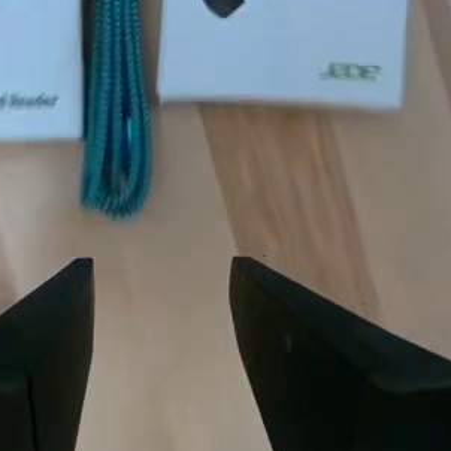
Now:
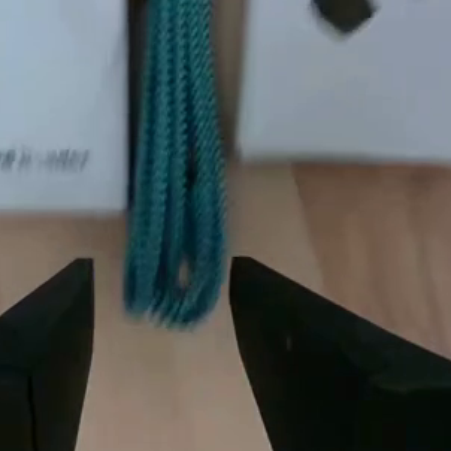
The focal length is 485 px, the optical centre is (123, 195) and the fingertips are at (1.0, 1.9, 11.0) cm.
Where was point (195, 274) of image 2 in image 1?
[129, 177]
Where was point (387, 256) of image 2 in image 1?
[265, 168]
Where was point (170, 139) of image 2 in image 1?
[111, 88]
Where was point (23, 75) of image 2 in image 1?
[11, 45]
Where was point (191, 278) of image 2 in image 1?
[126, 180]
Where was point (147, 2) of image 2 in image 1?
out of view
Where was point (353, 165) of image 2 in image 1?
[236, 104]
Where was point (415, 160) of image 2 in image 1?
[275, 100]
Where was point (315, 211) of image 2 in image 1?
[214, 135]
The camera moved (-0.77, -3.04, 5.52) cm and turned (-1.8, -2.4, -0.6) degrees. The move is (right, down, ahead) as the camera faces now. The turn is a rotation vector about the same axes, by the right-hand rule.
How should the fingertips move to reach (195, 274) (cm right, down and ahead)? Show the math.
Same point in image 1: (129, 177)
Lens distortion: small
Without the rotation = (129, 177) rotated by (1.8, 2.4, 0.6) degrees = (150, 162)
Shift in y = 162 − 274 = -112 px
Pixels from centre = 162 − 195 = -33 px
Depth = (focal length × move down − pixels from centre × move ahead) / shift = (485 × (-3.04) − (-33) × 5.52) / (-112) = (-1474.4 − (-182.16)) / (-112) = -1292.24 / (-112) = 11.5 cm
Right of the camera = (x − centre x) × depth / focal length = (195 − 123) × 11.5 / 485 = 1.7 cm
Down from the camera = (y − centre y) × depth / focal length = (274 − 195) × 11.5 / 485 = 1.9 cm
From the fingertips = (right, down, depth) − fingertips = (1.7, 1.9, 11.5) − (1.0, 1.9, 11.0) = (0.7, 0.0, 0.5) cm
Between the fingers? maybe
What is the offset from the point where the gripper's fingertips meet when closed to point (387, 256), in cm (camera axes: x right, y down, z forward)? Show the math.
Same point in image 1: (265, 168)
Lens distortion: small
Without the rotation = (265, 168) rotated by (1.8, 2.4, 0.6) degrees = (288, 154)
Shift in y = 154 − 256 = -102 px
Pixels from centre = 154 − 195 = -41 px
Depth = (focal length × move down − pixels from centre × move ahead) / shift = (485 × (-3.04) − (-41) × 5.52) / (-102) = (-1474.4 − (-226.32)) / (-102) = -1248.08 / (-102) = 12.2 cm
Right of the camera = (x − centre x) × depth / focal length = (387 − 123) × 12.2 / 485 = 6.6 cm
Down from the camera = (y − centre y) × depth / focal length = (256 − 195) × 12.2 / 485 = 1.5 cm
From the fingertips = (right, down, depth) − fingertips = (6.6, 1.5, 12.2) − (1.0, 1.9, 11.0) = (5.6, -0.4, 1.2) cm
Between the fingers? no
